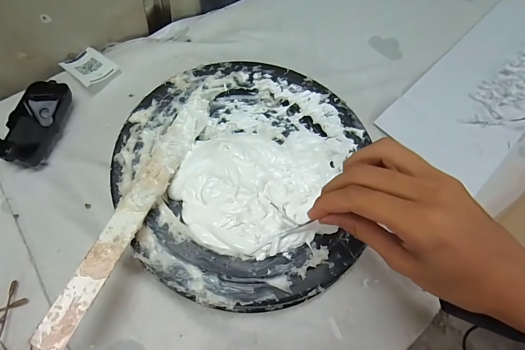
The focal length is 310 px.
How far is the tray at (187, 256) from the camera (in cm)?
33.2
